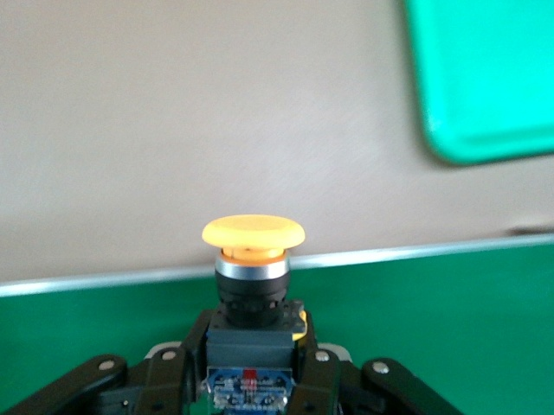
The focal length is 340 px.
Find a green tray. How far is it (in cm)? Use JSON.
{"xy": [483, 55], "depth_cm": 26.2}
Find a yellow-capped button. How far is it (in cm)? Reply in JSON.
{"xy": [248, 238], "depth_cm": 12.7}
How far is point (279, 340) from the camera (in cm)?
12.4
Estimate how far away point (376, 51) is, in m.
0.263
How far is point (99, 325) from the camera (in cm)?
19.0
